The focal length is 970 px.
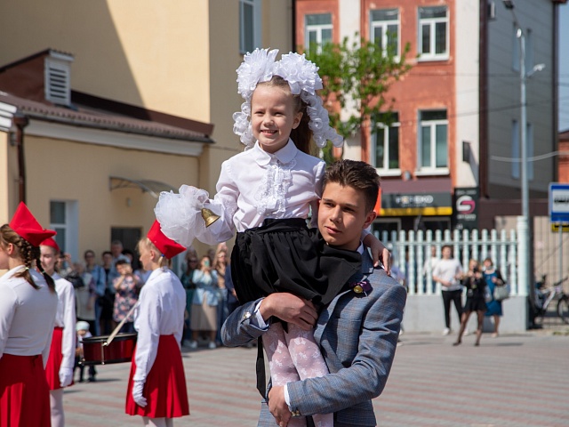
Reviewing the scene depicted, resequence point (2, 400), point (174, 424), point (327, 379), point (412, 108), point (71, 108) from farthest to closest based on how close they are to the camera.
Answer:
point (412, 108), point (71, 108), point (174, 424), point (2, 400), point (327, 379)

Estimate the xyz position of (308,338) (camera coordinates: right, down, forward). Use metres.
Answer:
(0.09, 0.46, 3.57)

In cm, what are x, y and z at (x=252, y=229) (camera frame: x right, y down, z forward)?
(-13, 6, 379)

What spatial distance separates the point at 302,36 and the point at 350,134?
199 inches

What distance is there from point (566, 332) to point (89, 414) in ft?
48.0

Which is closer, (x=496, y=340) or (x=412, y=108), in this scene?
(x=496, y=340)

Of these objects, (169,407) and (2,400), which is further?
(169,407)

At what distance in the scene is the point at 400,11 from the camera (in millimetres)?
33250

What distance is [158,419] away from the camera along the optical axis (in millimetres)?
7367

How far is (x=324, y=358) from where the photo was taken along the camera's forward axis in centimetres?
358

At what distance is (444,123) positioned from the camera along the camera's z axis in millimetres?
33125

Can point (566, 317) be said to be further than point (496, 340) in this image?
Yes

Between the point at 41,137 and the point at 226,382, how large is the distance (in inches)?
243

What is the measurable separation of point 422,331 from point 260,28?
848 cm

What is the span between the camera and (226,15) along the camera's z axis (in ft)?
74.5

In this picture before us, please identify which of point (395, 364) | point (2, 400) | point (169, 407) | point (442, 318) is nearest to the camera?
point (2, 400)

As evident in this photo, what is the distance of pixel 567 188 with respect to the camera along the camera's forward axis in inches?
857

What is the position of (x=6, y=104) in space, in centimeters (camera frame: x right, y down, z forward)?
(-460, -180, 1608)

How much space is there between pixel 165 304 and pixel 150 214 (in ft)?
41.6

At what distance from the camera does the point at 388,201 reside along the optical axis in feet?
107

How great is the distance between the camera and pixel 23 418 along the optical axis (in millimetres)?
6168

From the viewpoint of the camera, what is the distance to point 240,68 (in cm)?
394

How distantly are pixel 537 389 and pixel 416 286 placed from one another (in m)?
10.7
